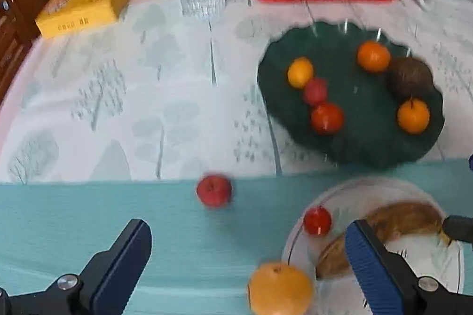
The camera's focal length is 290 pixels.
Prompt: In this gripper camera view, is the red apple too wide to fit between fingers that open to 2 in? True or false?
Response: false

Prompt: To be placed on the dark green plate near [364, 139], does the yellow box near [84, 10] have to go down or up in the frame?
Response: down

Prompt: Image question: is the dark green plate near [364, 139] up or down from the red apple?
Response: up

